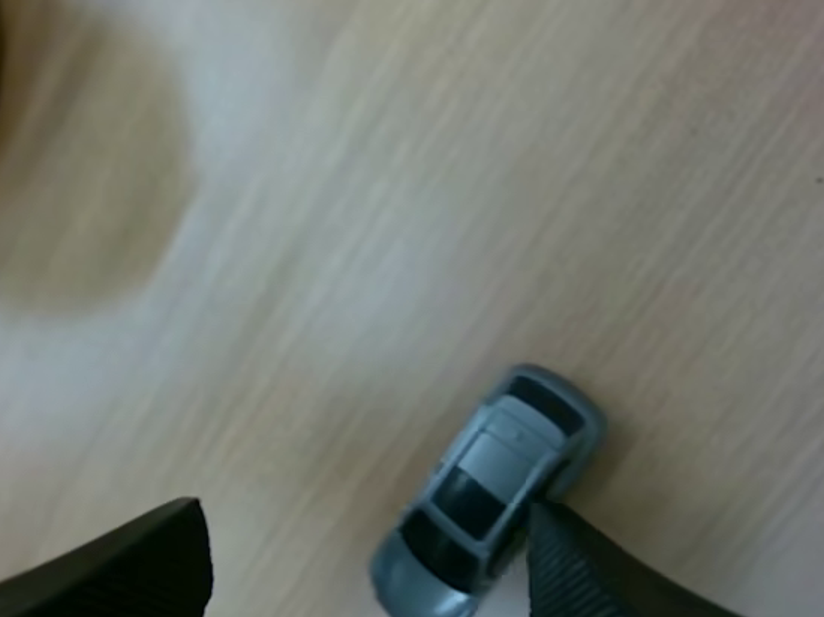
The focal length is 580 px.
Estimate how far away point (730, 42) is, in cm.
12.1
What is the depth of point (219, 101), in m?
0.16
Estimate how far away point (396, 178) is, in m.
0.14
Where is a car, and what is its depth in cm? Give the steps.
Position in the image: (489, 502)
Edges: (437, 468), (525, 535)
Apparent span = sqrt((525 - 437)^2 + (535 - 468)^2) = 111 px
True span: about 2.3 cm
Distance from the camera = focal length * true span / apparent span = 580 * 2.3 / 111 = 12.0 cm
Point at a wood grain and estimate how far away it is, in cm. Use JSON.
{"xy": [625, 180], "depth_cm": 12.8}
